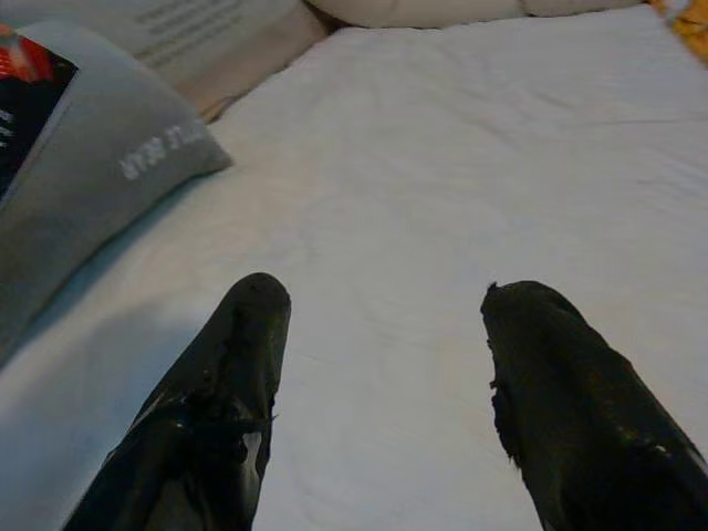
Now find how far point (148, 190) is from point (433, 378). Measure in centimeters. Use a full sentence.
Taking depth into account, point (433, 378) and point (148, 190) are 36.8 centimeters apart.
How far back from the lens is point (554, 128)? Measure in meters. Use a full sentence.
The distance from the camera to point (554, 128) is 0.551 meters.
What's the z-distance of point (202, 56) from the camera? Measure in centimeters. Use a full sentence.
Measured from the camera, point (202, 56) is 75.6 centimeters away.
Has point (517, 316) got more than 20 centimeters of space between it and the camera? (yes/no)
No.
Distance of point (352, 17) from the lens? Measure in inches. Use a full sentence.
Point (352, 17) lies at roughly 39.3 inches from the camera.
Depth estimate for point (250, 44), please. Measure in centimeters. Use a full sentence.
The estimated depth of point (250, 44) from the camera is 84.6 centimeters.
